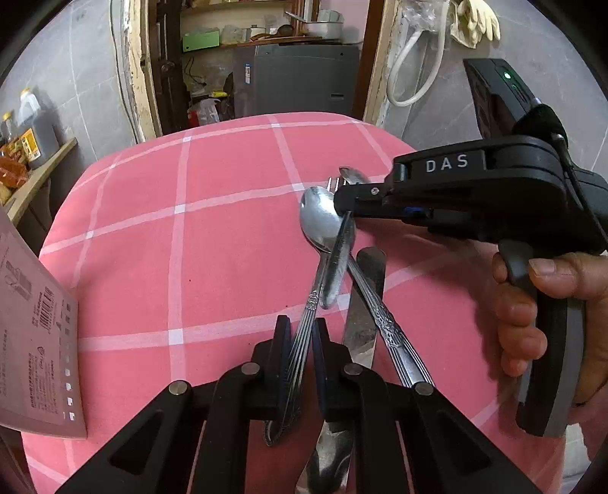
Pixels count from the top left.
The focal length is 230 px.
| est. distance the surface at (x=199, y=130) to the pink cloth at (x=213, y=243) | 172 millimetres |
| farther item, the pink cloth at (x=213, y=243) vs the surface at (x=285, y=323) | The pink cloth at (x=213, y=243) |
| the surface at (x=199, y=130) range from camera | 225 millimetres |
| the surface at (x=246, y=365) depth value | 78 millimetres |
